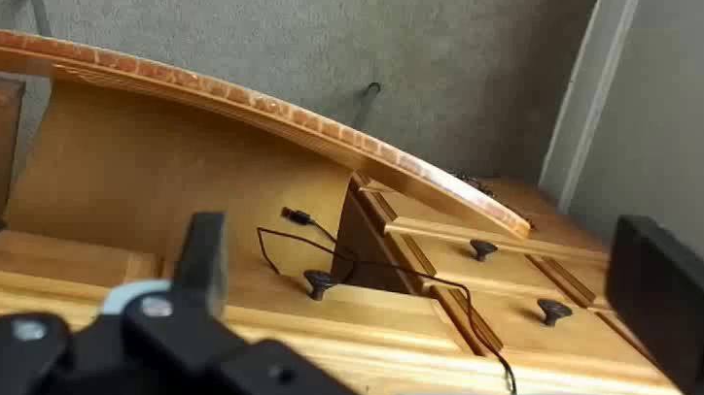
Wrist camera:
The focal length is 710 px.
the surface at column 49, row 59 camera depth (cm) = 36
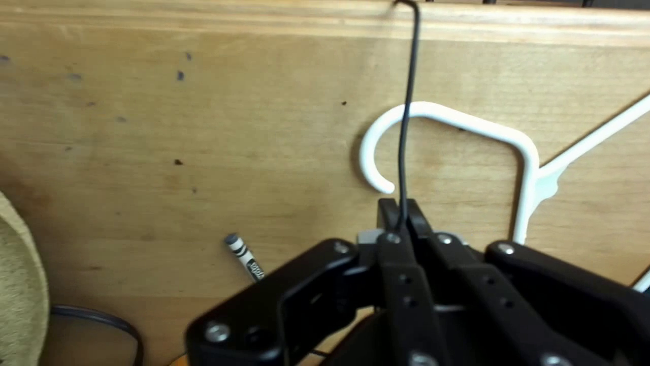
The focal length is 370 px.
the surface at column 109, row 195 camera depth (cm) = 23
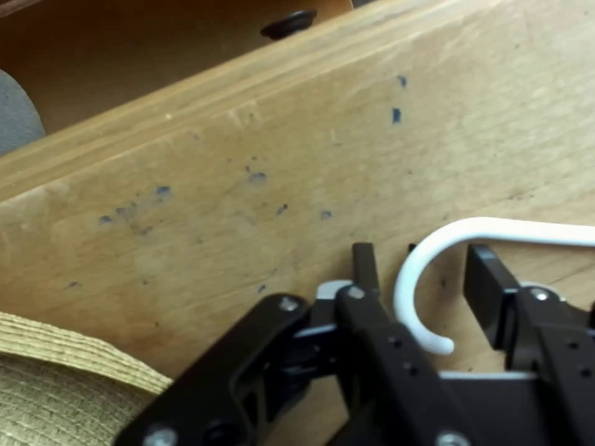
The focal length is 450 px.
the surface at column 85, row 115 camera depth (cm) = 51
